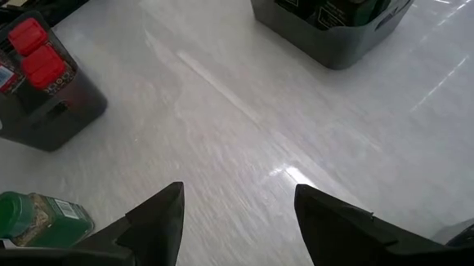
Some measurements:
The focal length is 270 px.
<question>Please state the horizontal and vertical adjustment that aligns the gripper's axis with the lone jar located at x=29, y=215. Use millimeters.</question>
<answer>Left by 200 mm; down by 101 mm.</answer>
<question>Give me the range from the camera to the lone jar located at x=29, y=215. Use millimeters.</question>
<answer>264 mm.</answer>
